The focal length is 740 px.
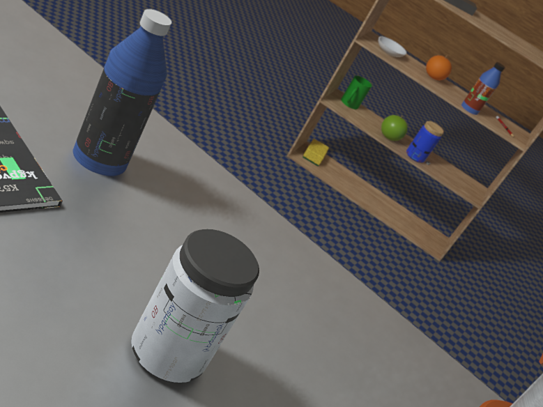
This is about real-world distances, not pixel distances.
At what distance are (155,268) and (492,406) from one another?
38.2 cm

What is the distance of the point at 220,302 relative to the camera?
597 mm

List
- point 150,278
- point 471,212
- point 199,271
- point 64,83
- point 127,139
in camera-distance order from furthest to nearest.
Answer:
point 471,212 → point 64,83 → point 127,139 → point 150,278 → point 199,271

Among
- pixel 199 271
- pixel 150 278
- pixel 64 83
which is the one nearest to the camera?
pixel 199 271

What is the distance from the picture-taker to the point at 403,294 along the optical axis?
2.145 metres

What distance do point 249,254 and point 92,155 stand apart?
0.935ft

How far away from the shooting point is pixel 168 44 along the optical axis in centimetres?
273.5

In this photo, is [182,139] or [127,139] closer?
[127,139]

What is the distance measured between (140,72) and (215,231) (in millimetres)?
231

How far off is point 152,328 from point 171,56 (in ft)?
7.041

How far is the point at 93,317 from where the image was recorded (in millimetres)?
673

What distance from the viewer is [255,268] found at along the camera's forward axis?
62.1 cm

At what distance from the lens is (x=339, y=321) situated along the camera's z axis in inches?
32.78

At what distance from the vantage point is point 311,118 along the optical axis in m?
2.414

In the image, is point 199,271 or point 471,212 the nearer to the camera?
point 199,271

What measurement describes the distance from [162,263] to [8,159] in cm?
19.4

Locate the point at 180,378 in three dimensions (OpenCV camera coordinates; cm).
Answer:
(-7.9, 15.3, 64.7)

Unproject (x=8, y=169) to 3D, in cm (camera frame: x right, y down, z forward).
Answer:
(-27.1, -3.5, 76.3)

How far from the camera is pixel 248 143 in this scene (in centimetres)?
242.3

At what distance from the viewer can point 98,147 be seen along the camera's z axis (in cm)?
82.3

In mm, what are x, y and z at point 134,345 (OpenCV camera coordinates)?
(-121, 125, 654)

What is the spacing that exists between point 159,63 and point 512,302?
1.913 metres
